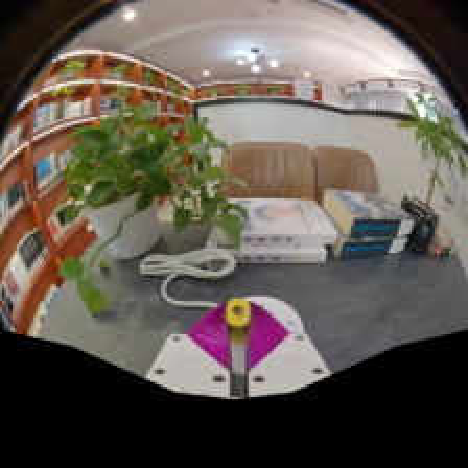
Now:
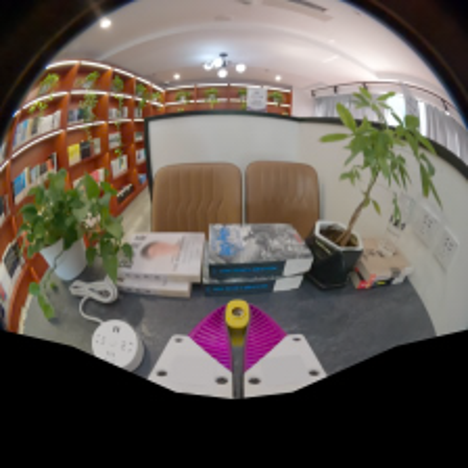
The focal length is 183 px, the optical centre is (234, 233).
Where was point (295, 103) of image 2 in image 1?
[325, 98]
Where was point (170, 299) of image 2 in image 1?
[303, 266]
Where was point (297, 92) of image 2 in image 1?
[326, 88]
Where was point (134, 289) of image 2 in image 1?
[256, 257]
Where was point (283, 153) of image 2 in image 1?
[334, 143]
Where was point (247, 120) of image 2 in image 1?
[299, 109]
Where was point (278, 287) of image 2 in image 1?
[392, 248]
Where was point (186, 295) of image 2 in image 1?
[322, 259]
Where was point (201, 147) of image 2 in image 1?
[256, 133]
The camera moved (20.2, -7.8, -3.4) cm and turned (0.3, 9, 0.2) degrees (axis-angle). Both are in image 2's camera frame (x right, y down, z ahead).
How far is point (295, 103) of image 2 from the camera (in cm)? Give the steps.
In image 1: (325, 98)
Lens distortion: too large to triangulate
Estimated depth ≈ 349.0 cm
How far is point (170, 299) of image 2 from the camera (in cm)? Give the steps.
In image 1: (303, 266)
Lens distortion: too large to triangulate
Estimated depth ≈ 34.2 cm
